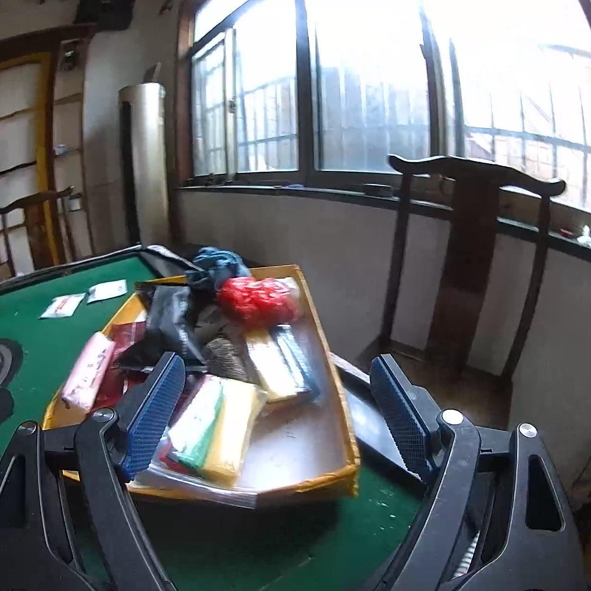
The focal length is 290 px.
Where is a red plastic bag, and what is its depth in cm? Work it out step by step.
Location: (252, 301)
Edge pixels: (218, 302), (295, 302)
Apparent span = 295 − 218 = 77 px
Actual span ≈ 7.4 cm
Depth = focal length × actual span / apparent span = 290 × 7.4 / 77 = 27.9 cm
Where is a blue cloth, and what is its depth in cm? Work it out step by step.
Location: (221, 265)
Edge pixels: (186, 280), (238, 256)
Apparent span = √((238 − 186)² + (280 − 256)²) = 57 px
Actual span ≈ 6.0 cm
Depth = focal length × actual span / apparent span = 290 × 6.0 / 57 = 30.5 cm
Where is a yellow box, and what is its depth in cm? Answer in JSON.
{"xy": [336, 480], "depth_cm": 13.1}
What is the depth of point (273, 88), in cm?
133.9
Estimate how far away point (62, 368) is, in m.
0.281
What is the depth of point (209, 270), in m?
0.290
